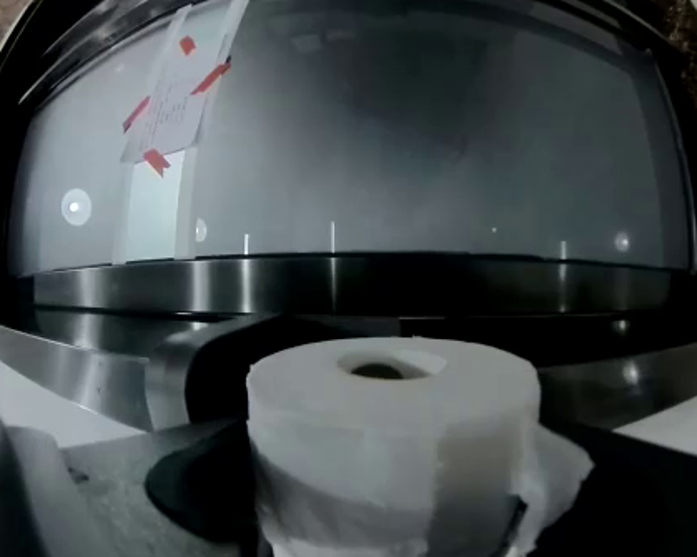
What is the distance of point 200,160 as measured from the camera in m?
0.42

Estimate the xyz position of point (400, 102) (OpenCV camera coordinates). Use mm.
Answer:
(75, -294, 365)

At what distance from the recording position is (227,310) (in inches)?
15.69

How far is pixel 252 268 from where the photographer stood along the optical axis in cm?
39.2

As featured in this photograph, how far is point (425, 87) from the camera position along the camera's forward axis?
0.36 meters

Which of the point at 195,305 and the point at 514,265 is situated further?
the point at 195,305

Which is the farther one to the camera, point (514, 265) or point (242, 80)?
point (242, 80)

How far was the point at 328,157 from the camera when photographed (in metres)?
0.38

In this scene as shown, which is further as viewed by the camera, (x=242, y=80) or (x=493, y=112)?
(x=242, y=80)

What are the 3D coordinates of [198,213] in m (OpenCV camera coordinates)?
(-0.267, -0.115, 0.421)

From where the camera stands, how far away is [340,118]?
381mm

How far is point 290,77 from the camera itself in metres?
0.40

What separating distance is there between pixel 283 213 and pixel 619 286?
602 millimetres

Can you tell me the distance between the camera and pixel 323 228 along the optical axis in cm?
38.6

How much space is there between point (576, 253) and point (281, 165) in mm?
516

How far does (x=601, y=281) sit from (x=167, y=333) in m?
0.78

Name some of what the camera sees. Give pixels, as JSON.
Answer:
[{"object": "glass door", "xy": [358, 135]}]

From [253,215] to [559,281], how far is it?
0.51 meters
